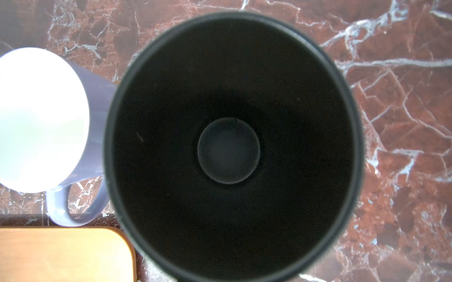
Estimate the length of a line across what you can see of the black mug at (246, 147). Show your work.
Real span ≈ 8.9 cm
Edge pixels: (104, 147), (363, 147)
Span in the image = 363 − 104 = 259 px
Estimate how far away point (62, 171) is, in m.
0.102
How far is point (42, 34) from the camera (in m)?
0.209
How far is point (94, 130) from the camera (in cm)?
10.3
